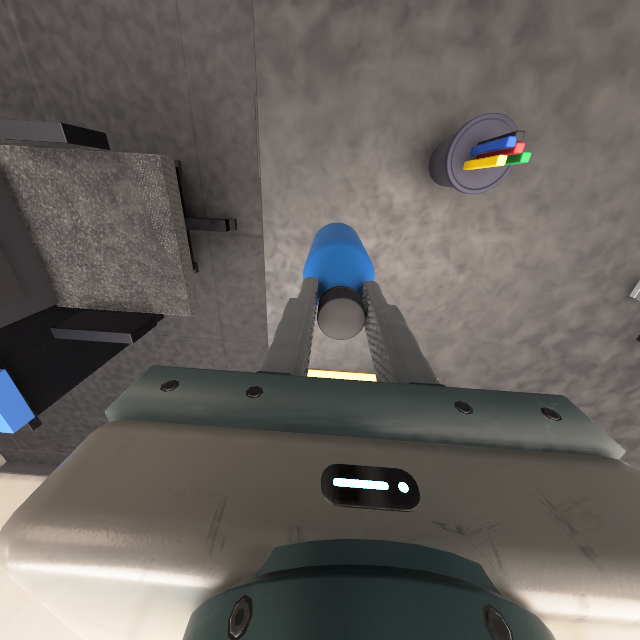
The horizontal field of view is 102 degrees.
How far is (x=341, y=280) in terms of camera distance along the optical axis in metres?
0.193

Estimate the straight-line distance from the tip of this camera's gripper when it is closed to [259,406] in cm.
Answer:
14.9

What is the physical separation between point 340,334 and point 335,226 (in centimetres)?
18.3

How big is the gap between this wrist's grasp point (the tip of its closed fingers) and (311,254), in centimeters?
5.2

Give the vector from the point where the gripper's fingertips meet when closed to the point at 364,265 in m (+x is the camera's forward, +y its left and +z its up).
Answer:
(0.012, -0.022, 0.025)

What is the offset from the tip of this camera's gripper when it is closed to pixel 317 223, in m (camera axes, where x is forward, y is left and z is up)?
(0.291, 0.021, 0.165)

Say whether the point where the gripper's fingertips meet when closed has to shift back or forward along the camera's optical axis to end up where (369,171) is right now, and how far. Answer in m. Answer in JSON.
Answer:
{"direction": "forward", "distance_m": 0.247}

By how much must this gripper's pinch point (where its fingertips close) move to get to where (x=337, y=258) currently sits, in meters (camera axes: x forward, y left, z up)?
(0.004, 0.001, 0.029)

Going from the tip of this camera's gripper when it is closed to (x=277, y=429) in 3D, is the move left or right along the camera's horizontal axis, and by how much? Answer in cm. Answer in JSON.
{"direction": "left", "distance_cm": 2.6}

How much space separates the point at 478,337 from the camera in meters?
0.596

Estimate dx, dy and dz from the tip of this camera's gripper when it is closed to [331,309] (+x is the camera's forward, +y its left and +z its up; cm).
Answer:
(-4.1, 0.8, -1.5)

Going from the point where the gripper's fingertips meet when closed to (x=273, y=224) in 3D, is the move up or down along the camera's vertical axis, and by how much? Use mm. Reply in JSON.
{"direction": "up", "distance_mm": 164}

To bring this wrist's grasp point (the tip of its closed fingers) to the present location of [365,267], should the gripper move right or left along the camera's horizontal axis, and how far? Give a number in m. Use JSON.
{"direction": "right", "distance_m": 0.023}

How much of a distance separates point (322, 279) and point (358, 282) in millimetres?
28

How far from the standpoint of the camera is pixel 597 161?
43.3cm

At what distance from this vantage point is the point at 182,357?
1589 millimetres

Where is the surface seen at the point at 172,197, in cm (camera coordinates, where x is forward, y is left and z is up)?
(71.7, 41.0, 34.0)

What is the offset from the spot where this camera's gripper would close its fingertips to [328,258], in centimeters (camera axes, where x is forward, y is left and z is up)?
(0.7, 0.9, 2.9)

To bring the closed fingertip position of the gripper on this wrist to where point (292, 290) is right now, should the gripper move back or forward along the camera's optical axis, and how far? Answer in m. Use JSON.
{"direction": "forward", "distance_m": 0.357}
